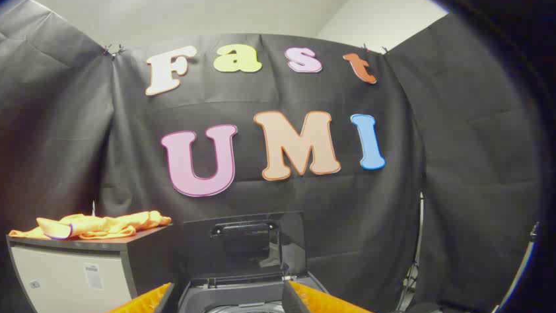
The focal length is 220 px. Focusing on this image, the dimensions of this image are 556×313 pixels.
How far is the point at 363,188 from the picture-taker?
36.79 inches

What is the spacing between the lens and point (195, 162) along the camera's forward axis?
0.820 metres

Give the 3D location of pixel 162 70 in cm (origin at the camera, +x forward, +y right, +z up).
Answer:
(94.7, -55.7, 55.2)

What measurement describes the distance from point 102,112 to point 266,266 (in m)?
1.039

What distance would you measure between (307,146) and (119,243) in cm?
79.3

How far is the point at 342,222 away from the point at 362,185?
0.212m

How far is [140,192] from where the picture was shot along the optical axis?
74.2 cm

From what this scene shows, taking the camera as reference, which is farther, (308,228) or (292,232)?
(308,228)

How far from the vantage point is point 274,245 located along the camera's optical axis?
57.0cm

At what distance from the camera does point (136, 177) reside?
75.2 centimetres

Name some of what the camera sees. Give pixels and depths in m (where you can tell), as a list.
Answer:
- cabinet [80, 277]: 0.194 m
- orange clothes [94, 225]: 0.278 m
- drum [243, 312]

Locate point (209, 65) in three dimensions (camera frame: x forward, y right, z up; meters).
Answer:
(0.991, -0.313, 0.552)

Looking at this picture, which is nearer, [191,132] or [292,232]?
[292,232]

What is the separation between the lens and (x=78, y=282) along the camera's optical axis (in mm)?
189

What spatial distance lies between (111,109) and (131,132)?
0.220 m

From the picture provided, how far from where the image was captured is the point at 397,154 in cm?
100.9

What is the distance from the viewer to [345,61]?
115.1cm
